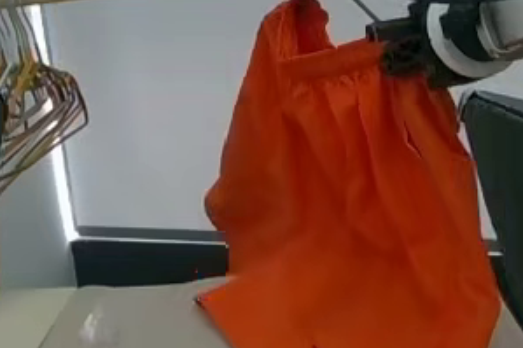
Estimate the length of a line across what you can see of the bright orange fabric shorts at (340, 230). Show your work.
Actual size ≈ 26.2 cm
Endpoints: (209, 189), (494, 279)
Apparent size = √((494 − 209)² + (279 − 189)²) = 299 px
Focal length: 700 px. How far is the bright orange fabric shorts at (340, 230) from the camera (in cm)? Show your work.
Distance = focal length × actual size / apparent size = 700 × 26.2 / 299 = 61.3 cm
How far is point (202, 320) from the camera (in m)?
0.60
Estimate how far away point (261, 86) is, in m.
0.60
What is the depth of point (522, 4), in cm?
39.9
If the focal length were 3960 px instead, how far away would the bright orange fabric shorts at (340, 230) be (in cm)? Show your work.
Distance = focal length × actual size / apparent size = 3960 × 26.2 / 299 = 347.0 cm
